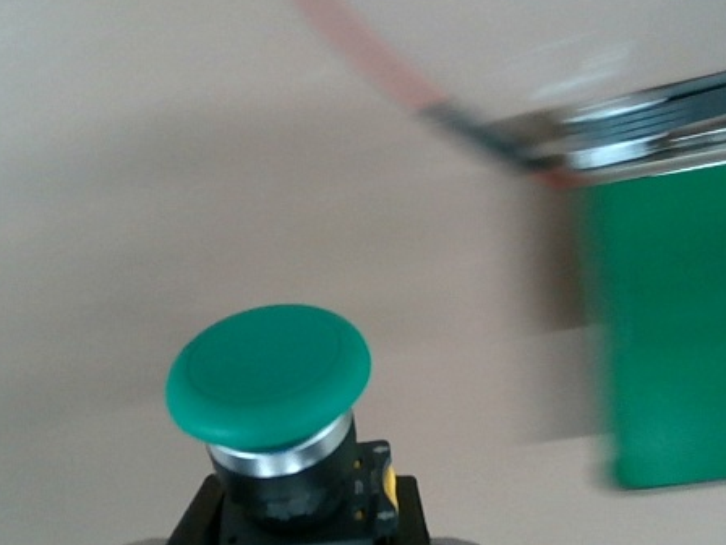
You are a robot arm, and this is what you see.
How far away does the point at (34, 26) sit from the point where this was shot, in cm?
about 28.4 centimetres
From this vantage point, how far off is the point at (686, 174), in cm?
about 23.4 centimetres
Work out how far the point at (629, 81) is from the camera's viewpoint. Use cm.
about 28.6 centimetres
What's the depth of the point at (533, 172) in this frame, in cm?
about 30.4 centimetres
